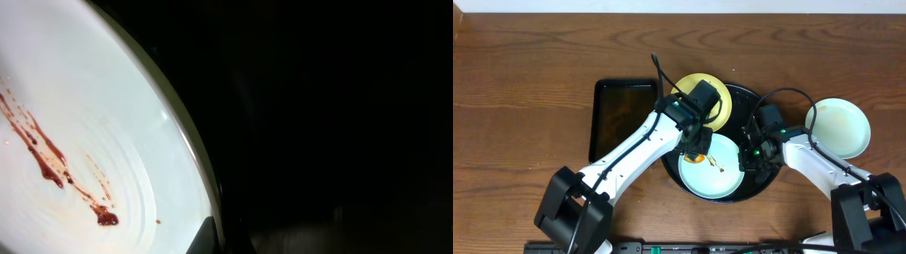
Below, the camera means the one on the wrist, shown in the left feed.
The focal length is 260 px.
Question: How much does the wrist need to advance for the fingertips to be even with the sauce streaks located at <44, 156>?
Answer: 29 millimetres.

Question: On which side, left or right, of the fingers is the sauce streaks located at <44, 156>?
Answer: Left.

